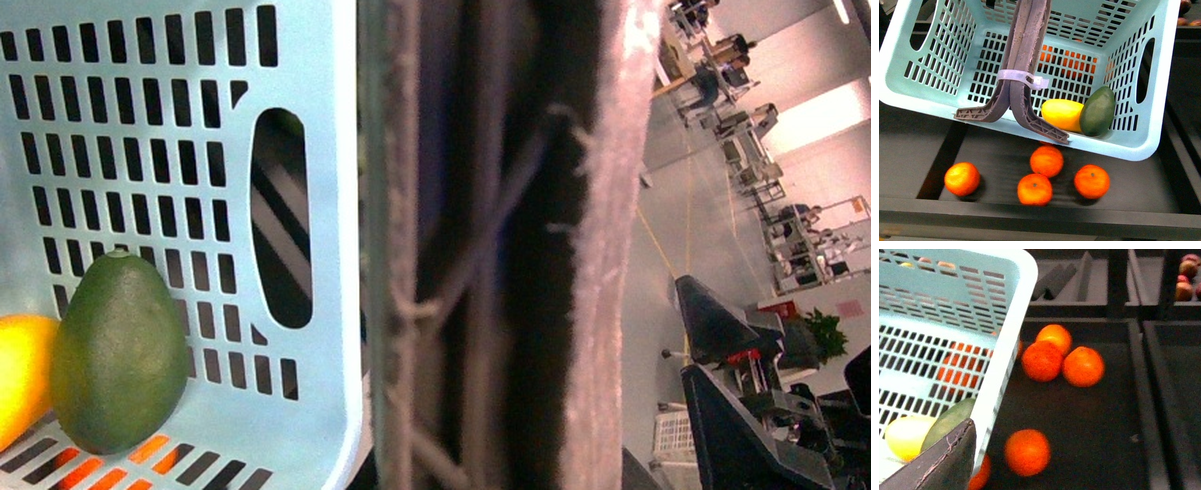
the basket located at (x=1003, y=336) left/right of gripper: left
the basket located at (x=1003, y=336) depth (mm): 305
